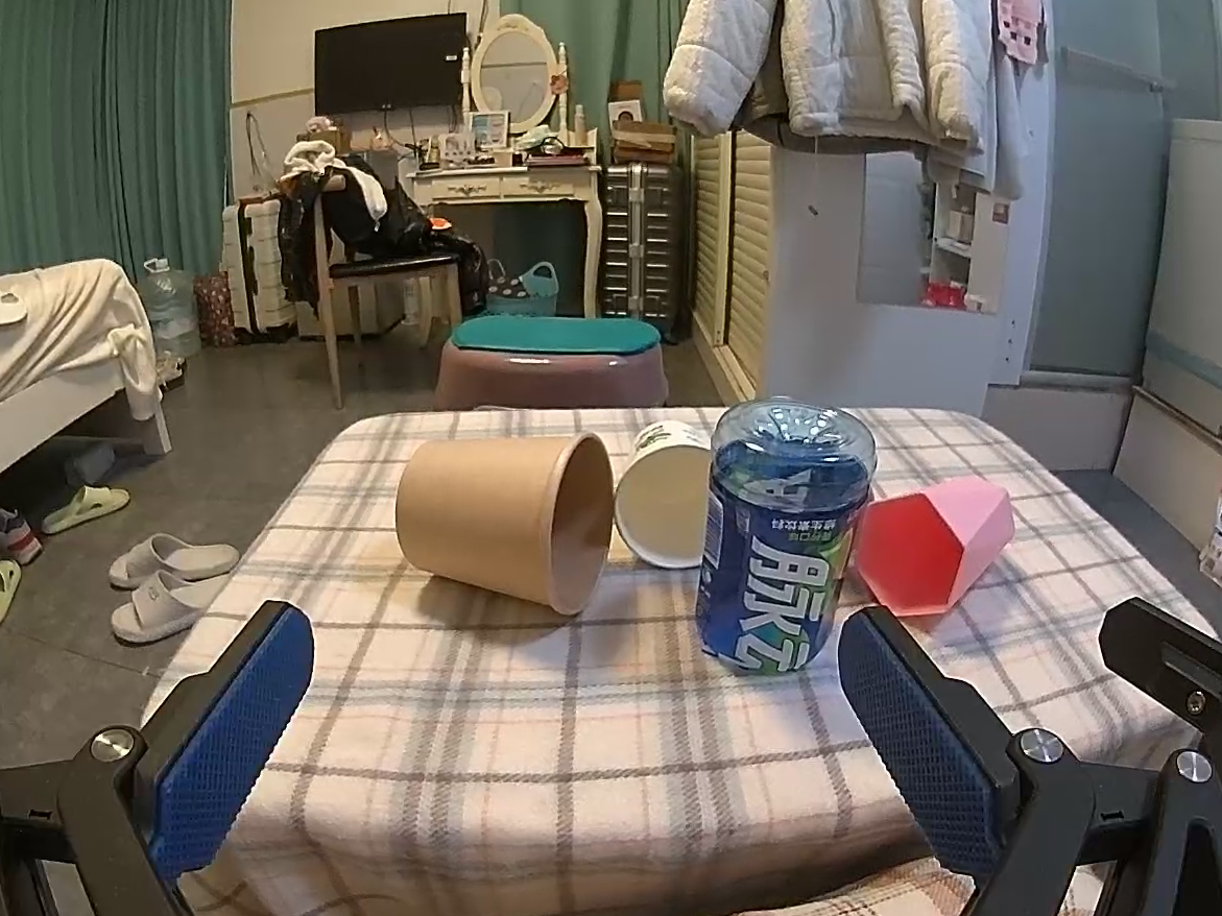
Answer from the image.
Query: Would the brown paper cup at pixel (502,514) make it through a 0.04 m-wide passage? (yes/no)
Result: no
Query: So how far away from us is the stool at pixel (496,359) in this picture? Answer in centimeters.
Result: 87.8 cm
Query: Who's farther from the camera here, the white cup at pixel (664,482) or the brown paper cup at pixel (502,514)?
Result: the white cup
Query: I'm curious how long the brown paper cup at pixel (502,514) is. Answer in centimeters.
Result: 11.4 cm
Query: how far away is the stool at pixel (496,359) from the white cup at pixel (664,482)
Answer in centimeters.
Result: 57.7 cm
